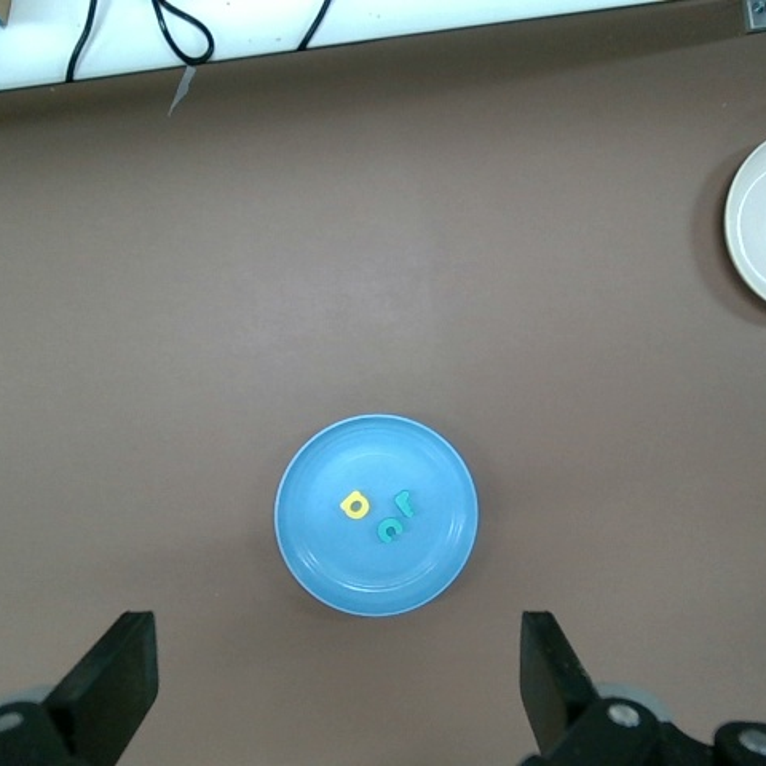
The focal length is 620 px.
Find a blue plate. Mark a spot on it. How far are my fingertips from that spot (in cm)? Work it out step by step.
Where the fingertips would meet: at (341, 623), depth ≈ 16.4 cm
Blue plate: at (377, 498), depth ≈ 62.3 cm
Ahead = object depth - fingertip depth = 62.3 - 16.4 = 45.9 cm
Right of the fingertips ≈ 0.8 cm
Down from the fingertips ≈ 4.7 cm
Distance = sqrt(ahead^2 + right^2 + down^2) = sqrt(45.9^2 + 0.8^2 + 4.7^2) = 46.1 cm
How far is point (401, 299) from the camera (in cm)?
63.0
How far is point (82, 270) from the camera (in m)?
0.610
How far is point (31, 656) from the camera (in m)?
0.606
